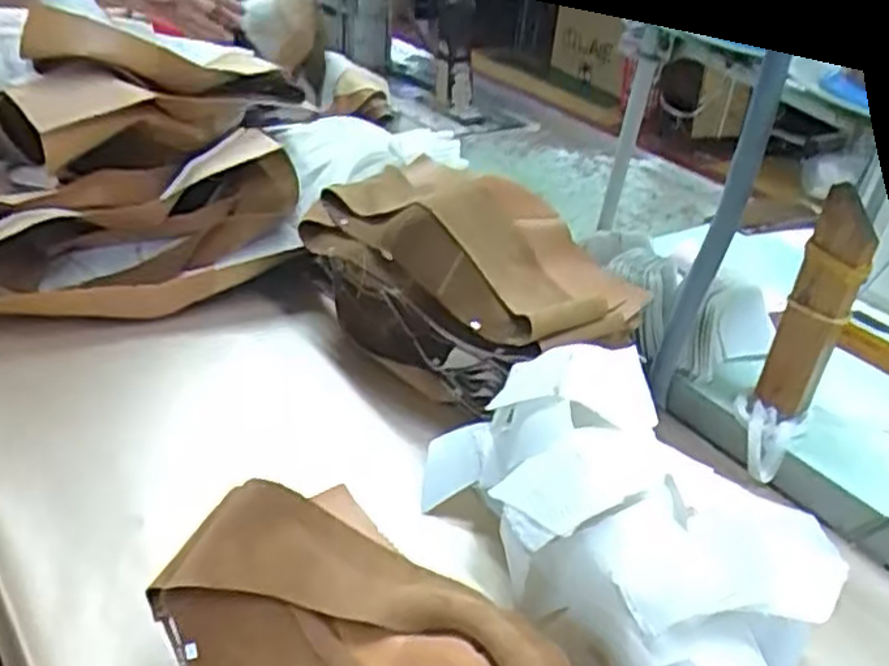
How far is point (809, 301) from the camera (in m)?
0.64
